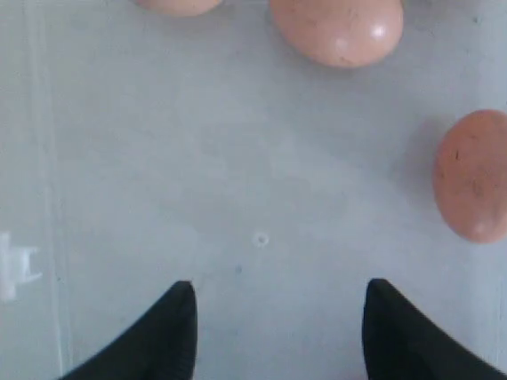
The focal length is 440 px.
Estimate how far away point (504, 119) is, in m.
0.183
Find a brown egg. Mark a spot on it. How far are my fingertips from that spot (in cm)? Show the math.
Where the fingertips would meet: at (281, 311), depth ~ 12.0 cm
Brown egg: at (485, 173), depth ~ 18.3 cm
Ahead = object depth - fingertip depth = 18.3 - 12.0 = 6.3 cm
Right of the fingertips ~ 8.4 cm
Down from the fingertips ~ -4.1 cm
Distance = sqrt(ahead**2 + right**2 + down**2) = sqrt(6.3**2 + 8.4**2 + (-4.1)**2) = 11.3 cm
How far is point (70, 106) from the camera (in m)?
0.214
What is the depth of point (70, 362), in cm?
22.8
